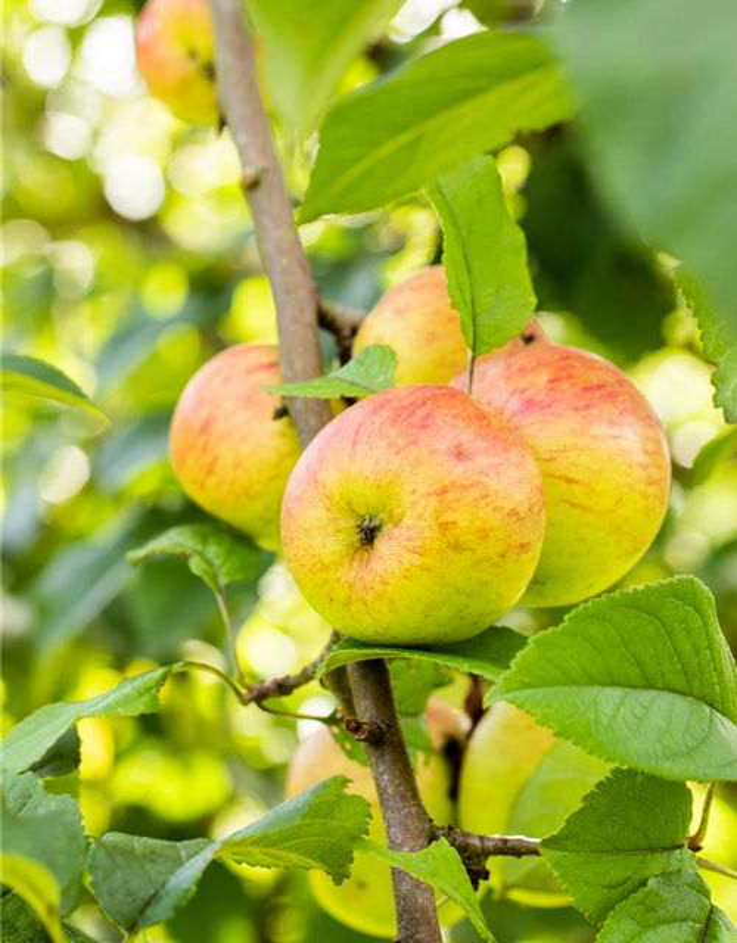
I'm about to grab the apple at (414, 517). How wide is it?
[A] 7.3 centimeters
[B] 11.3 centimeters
A
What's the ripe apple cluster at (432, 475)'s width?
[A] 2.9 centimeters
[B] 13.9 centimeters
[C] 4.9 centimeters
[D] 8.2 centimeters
B
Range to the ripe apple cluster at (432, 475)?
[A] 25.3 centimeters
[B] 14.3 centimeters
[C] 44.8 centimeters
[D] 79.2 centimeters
C
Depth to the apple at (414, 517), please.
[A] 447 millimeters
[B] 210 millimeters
A
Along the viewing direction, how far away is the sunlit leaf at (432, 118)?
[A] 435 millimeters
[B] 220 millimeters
A
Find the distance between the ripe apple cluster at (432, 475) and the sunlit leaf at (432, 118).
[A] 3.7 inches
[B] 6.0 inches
A
